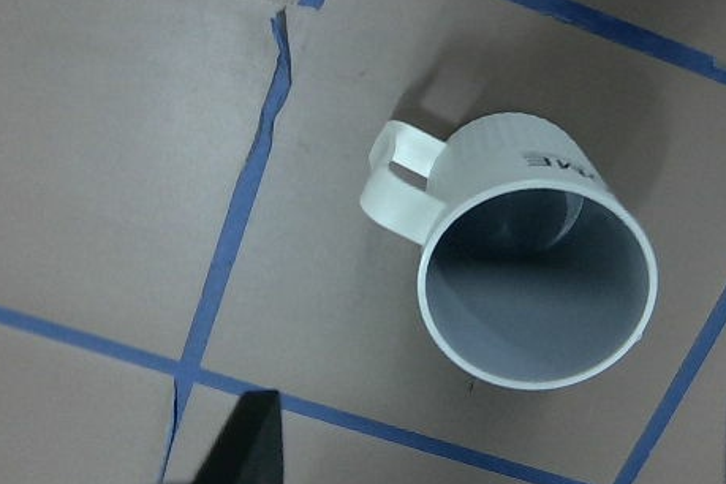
<question>Report the distance the cup lies ahead of the fingertips along the gripper's heading. [centimeters] Use a full sentence.</question>
<answer>Projected onto the approach axis, the distance from the fingertips to the cup comes to 17.1 centimeters.</answer>
<question>Which way should the end effector shift to line up with the cup, left or right? Use a full sentence.</question>
<answer>In this image, the cup sits on the gripper's right.</answer>
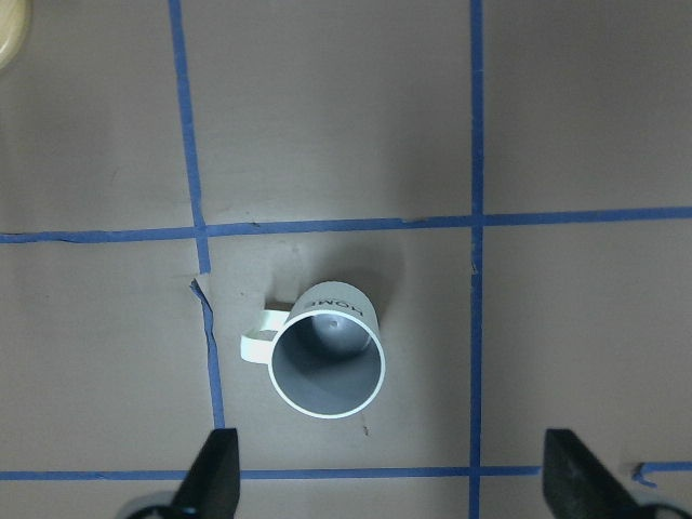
<question>Report the distance the cup at column 320, row 350 lies ahead of the fingertips along the gripper's heading. [centimeters] Use a full sentence.</question>
<answer>Projected onto the approach axis, the distance from the fingertips to the cup at column 320, row 350 comes to 28.6 centimeters.</answer>
<question>Which way should the end effector shift to line up with the cup at column 320, row 350, left or right? Use a full sentence.</question>
<answer>In this image, the cup at column 320, row 350 sits on the gripper's left.</answer>
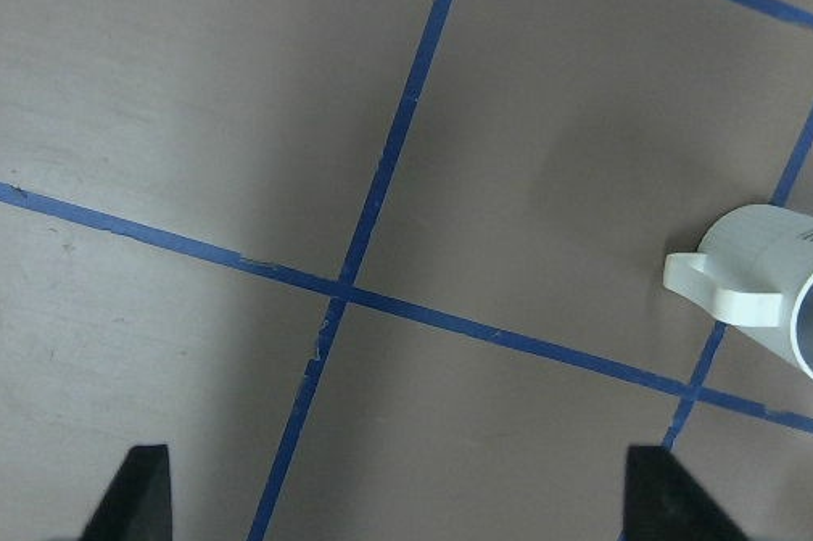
<question>Report the distance the cup lies ahead of the fingertips along the gripper's heading. [centimeters] Use a full sentence.</question>
<answer>Projected onto the approach axis, the distance from the fingertips to the cup comes to 24.1 centimeters.</answer>
<question>Which way should the end effector shift to line up with the cup, left or right? Use a full sentence.</question>
<answer>In this image, the cup sits on the gripper's right.</answer>
